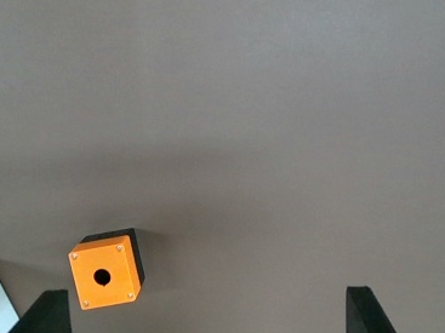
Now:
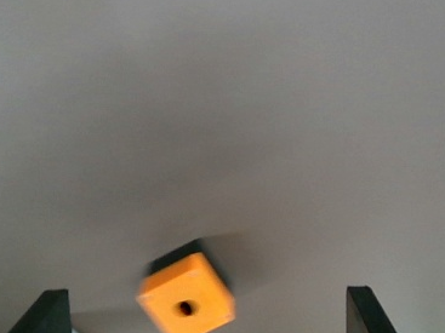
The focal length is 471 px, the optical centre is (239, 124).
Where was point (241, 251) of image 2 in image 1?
[163, 251]
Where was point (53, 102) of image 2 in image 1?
[62, 78]
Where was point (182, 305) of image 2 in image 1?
[99, 274]
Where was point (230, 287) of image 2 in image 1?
[141, 275]
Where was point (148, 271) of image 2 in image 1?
[79, 241]
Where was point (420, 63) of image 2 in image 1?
[346, 142]
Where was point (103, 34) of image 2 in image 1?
[120, 41]
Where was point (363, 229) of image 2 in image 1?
[267, 265]
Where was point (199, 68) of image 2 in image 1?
[181, 90]
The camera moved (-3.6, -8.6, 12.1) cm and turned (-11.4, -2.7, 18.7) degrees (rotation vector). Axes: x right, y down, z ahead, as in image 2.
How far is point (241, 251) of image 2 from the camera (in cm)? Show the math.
In image 1: (163, 251)
Lens distortion: small
With the camera's turn undone = (163, 251) rotated by (11.4, 2.7, -18.7) degrees = (216, 169)
Parallax in y = 169 − 251 = -82 px
Pixels from centre = 169 − 124 = 45 px
Depth = (focal length × move down − pixels from centre × move ahead) ÷ parallax = (471 × (-8.6) − 45 × 12.1) ÷ (-82) = (-4050.6 − 544.5) ÷ (-82) = -4595.1 ÷ (-82) = 56.0 cm
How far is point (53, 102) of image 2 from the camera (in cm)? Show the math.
In image 1: (62, 78)
Lens distortion: small
With the camera's turn undone = (62, 78) rotated by (11.4, 2.7, -18.7) degrees = (62, 41)
Parallax in y = 41 − 102 = -61 px
Pixels from centre = 41 − 124 = -83 px
Depth = (focal length × move down − pixels from centre × move ahead) ÷ parallax = (471 × (-8.6) − (-83) × 12.1) ÷ (-61) = (-4050.6 − (-1004.3)) ÷ (-61) = -3046.3 ÷ (-61) = 49.9 cm
